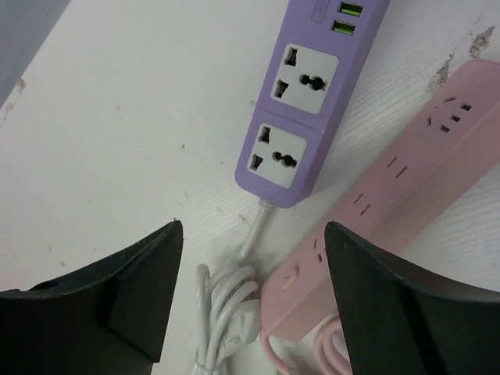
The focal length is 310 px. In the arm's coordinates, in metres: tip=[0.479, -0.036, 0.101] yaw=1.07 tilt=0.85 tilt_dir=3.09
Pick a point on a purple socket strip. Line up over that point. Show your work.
Purple socket strip: pixel (337, 29)
Where the gripper would land: (308, 202)
Offset right in the image ≈ 0.027 m
Offset up in the image ≈ 0.105 m
Image right, in the arm's axes = (cos(yaw), sin(yaw)) = (cos(1.07), sin(1.07)) = (0.480, 0.877)
Image up, in the arm's axes = (-sin(yaw), cos(yaw)) = (-0.877, 0.480)
Move = offset right × image right + offset up × image up = 0.027 × (0.480, 0.877) + 0.105 × (-0.877, 0.480) = (-0.079, 0.074) m
New position = tip + move = (0.479, -0.036) + (-0.079, 0.074) = (0.400, 0.038) m
Distance to move = √((-0.079)² + 0.074²) = 0.108 m
Lined up already (within 0.02 m)? 0.108 ≥ 0.02, so no
